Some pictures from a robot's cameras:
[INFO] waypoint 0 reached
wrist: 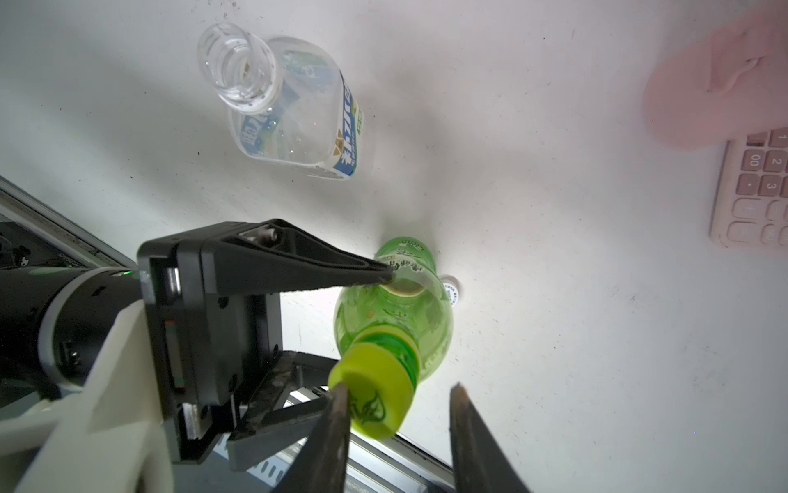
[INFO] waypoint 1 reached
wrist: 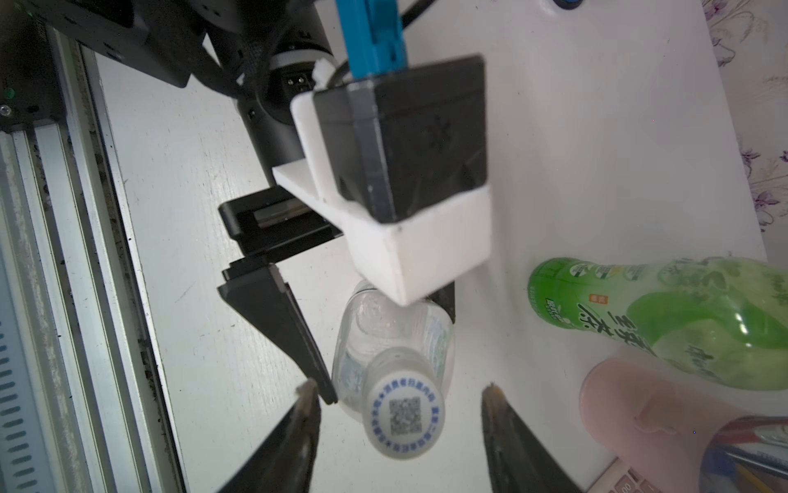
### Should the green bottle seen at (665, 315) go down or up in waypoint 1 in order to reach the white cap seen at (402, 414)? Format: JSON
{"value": "down"}

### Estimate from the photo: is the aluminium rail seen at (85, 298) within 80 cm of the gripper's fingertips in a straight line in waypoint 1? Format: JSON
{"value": true}

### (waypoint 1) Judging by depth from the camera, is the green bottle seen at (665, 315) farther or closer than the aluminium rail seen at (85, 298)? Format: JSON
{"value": "closer"}

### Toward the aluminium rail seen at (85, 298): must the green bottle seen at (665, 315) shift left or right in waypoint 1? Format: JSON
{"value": "left"}

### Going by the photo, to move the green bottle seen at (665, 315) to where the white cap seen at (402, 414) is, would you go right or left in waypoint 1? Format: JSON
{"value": "left"}

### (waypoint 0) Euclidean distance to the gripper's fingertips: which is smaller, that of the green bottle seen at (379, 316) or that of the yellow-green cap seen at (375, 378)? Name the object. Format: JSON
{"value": "yellow-green cap"}

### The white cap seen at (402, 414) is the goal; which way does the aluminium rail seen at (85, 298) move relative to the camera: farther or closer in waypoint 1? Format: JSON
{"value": "closer"}

